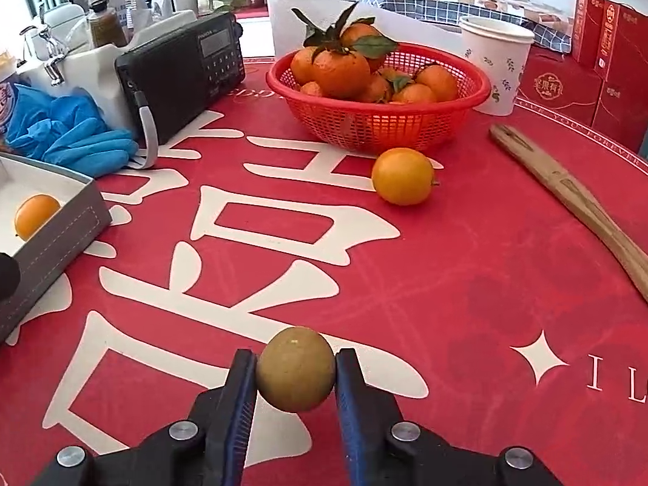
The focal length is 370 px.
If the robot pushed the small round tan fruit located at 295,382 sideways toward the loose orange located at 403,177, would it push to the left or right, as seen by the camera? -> right
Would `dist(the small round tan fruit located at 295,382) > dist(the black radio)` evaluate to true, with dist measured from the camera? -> no
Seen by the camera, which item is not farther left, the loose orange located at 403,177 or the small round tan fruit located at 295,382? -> the loose orange
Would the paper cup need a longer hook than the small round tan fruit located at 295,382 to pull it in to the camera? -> yes
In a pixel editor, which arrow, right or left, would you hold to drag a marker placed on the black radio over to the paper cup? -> right
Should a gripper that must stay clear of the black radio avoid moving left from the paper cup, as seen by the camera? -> yes
